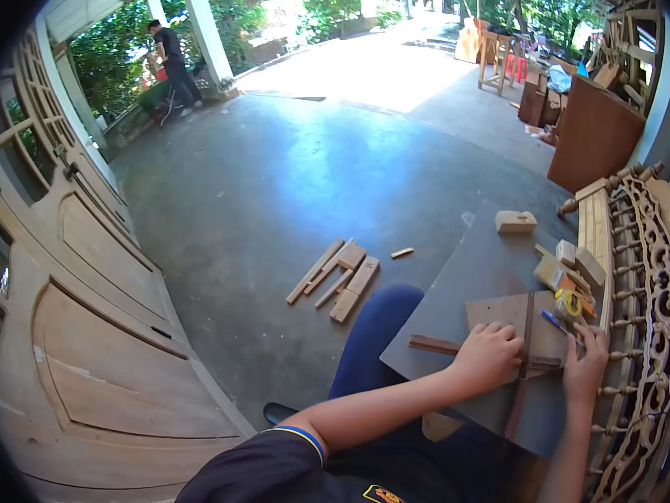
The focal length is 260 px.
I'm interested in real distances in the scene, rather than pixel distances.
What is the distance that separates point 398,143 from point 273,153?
846 millimetres

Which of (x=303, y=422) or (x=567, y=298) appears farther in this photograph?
(x=567, y=298)

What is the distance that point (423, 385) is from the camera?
292mm

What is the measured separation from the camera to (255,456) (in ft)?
0.607

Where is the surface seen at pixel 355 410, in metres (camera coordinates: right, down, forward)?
(0.024, 0.208, 0.291)

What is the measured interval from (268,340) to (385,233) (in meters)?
0.676

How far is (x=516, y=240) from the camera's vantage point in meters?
0.473

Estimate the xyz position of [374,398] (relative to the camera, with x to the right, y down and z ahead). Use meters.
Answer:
(0.050, 0.194, 0.299)

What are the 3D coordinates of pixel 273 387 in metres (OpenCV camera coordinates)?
(-0.232, 0.494, 0.832)

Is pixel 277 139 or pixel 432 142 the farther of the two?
pixel 277 139

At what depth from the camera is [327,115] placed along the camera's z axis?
1.985 m

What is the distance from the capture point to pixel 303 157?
157.5 centimetres

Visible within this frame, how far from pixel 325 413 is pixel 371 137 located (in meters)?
1.687

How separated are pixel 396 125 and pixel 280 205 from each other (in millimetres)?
1113

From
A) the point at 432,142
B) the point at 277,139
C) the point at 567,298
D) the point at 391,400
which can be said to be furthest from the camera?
the point at 277,139

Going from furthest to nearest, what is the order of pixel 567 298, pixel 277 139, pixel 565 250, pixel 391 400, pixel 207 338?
pixel 277 139 → pixel 207 338 → pixel 565 250 → pixel 567 298 → pixel 391 400

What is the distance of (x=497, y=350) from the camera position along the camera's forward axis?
0.922 feet

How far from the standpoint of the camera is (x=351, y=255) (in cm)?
105.7

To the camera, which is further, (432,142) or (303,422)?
(432,142)

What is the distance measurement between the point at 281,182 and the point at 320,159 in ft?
0.932

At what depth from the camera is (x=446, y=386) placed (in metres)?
0.278

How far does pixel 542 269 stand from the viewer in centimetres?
39.8

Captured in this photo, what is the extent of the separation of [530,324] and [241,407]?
92.4 centimetres
